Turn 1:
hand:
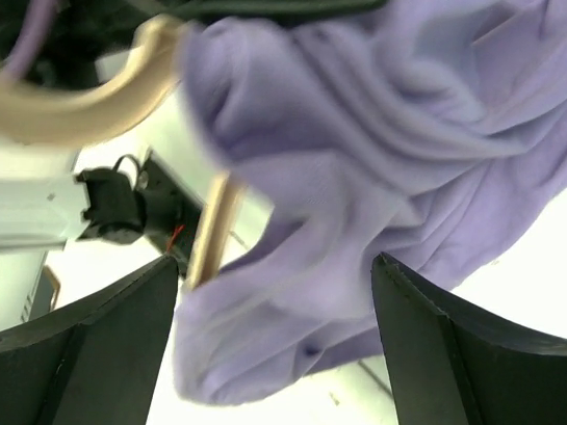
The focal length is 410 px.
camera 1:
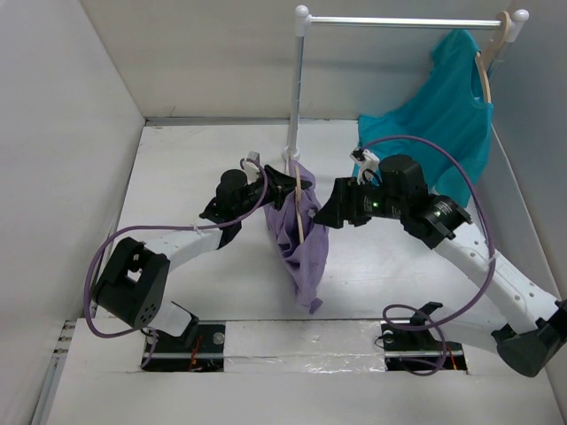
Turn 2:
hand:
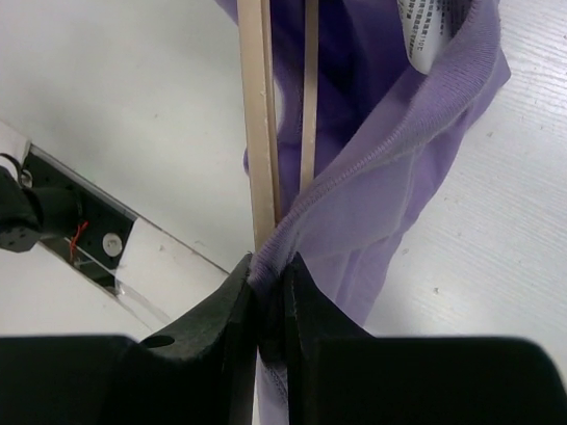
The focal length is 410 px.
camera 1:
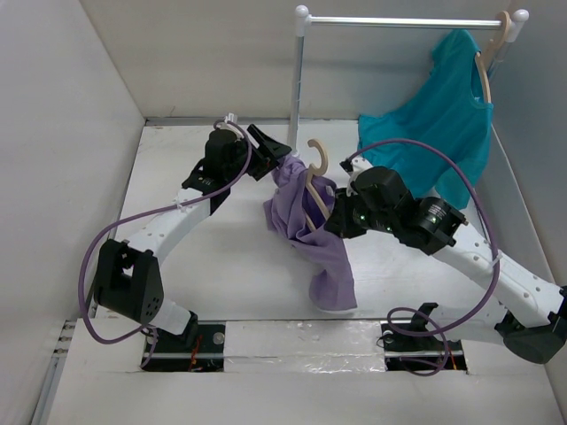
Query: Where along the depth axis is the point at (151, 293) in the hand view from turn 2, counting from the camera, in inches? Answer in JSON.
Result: {"answer_in": 19.8}
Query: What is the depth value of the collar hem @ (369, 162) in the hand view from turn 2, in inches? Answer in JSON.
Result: {"answer_in": 5.0}
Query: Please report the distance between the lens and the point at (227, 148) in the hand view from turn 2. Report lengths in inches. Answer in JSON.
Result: {"answer_in": 17.5}
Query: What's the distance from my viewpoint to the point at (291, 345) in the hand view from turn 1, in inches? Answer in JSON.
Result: {"answer_in": 10.5}
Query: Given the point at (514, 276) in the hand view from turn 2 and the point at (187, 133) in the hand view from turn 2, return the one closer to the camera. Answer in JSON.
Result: {"answer": "point at (514, 276) in the hand view from turn 2"}
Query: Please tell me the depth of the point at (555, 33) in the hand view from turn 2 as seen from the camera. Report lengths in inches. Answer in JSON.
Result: {"answer_in": 12.6}
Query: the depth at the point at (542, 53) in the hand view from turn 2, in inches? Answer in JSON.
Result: {"answer_in": 12.8}
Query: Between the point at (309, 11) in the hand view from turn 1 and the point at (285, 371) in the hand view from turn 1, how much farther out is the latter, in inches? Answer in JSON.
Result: {"answer_in": 5.1}
